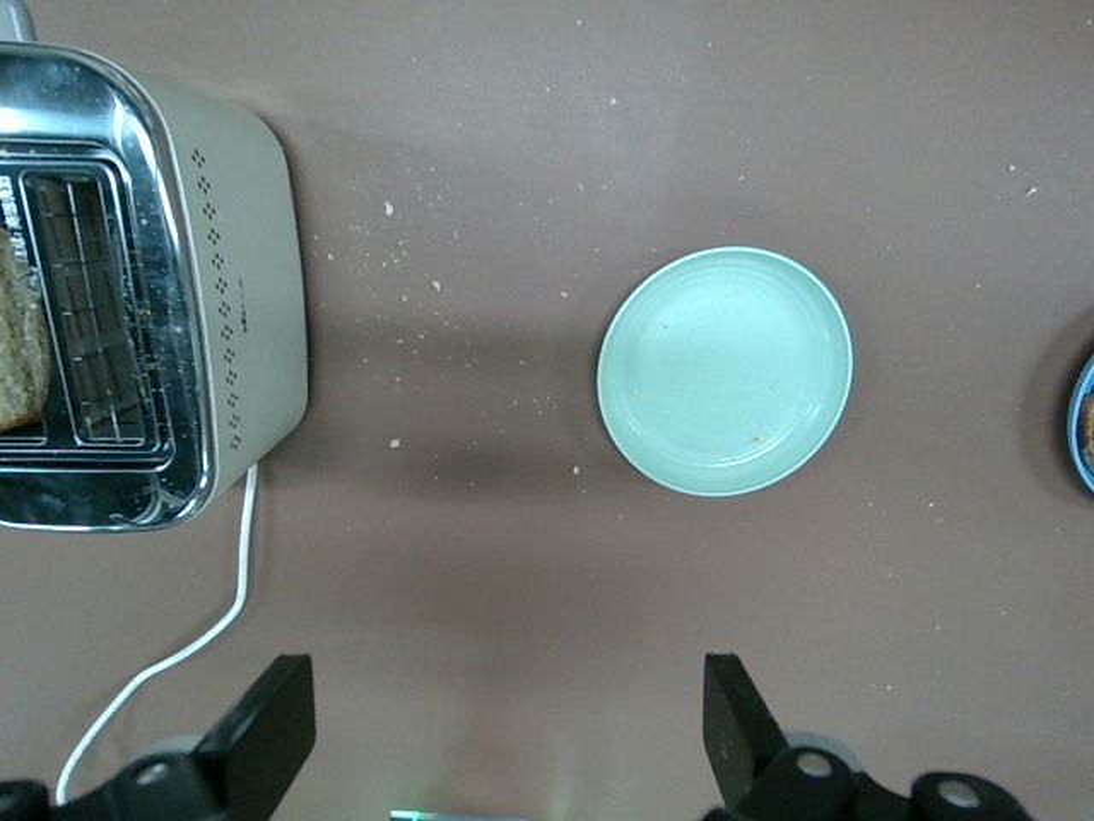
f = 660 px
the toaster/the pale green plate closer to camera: toaster
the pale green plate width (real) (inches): 7.9
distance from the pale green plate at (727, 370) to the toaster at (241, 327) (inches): 13.9
